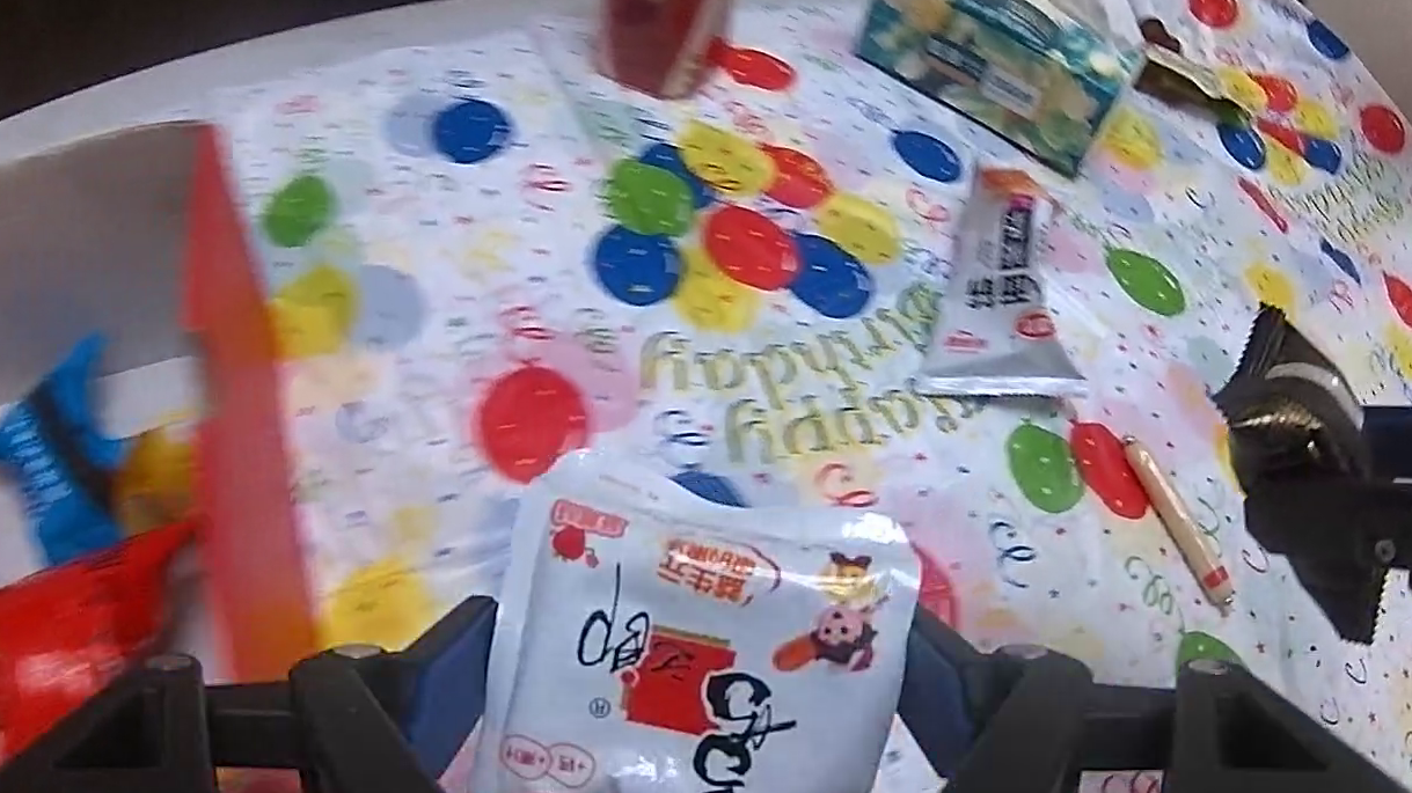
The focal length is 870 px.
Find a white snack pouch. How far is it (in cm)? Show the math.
Location: (692, 663)
Edge pixels: (493, 638), (893, 713)
Apparent size = √((893 - 493)² + (713 - 638)²) = 407 px
True size ≈ 6.5 cm
Distance = focal length × true size / apparent size = 870 × 6.5 / 407 = 13.9 cm
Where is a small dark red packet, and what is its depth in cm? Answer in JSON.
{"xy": [61, 632], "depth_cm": 18.2}
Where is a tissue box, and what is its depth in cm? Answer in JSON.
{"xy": [988, 46], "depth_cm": 44.8}
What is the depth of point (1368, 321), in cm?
44.3
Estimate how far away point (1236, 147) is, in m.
0.542
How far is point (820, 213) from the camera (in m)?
0.413
